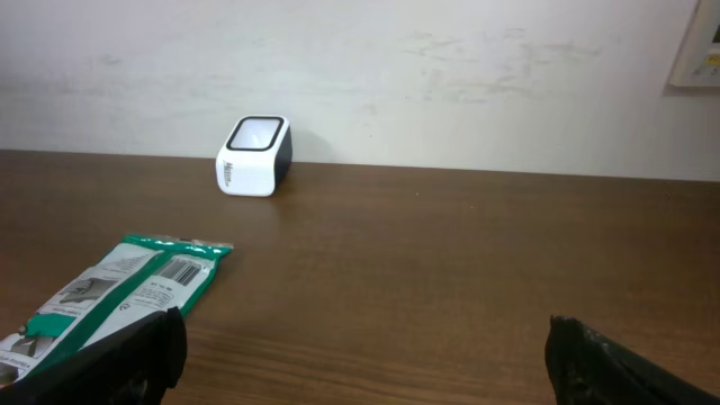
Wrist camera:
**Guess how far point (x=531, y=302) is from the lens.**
Its depth is about 0.340 m.

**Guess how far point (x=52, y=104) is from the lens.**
Its depth is about 0.691 m.

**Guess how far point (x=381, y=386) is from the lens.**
Its depth is about 0.268 m.

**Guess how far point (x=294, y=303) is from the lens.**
Its depth is about 0.346 m.

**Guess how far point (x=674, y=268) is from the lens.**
Its depth is about 0.375 m.

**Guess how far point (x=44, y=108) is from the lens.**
Its depth is about 0.700 m.

